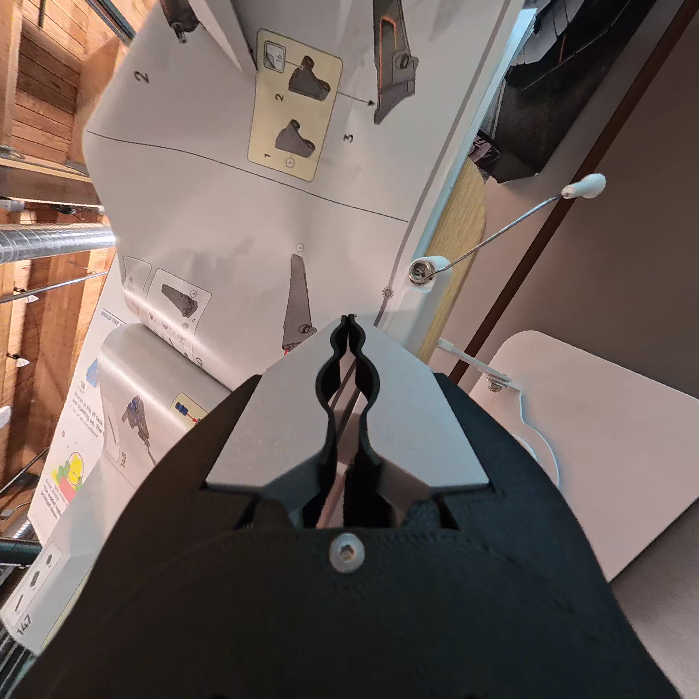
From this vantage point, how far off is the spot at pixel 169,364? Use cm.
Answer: roughly 19.7 cm
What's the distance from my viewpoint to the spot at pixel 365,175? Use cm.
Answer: roughly 14.3 cm
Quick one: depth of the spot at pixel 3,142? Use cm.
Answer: roughly 228.5 cm
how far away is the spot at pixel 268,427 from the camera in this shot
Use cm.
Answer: roughly 7.7 cm
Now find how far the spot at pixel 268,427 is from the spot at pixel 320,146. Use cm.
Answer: roughly 13.8 cm
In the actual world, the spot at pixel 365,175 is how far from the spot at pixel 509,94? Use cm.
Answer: roughly 28.0 cm
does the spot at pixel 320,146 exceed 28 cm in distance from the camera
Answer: no
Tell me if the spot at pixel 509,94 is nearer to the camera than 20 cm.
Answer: no
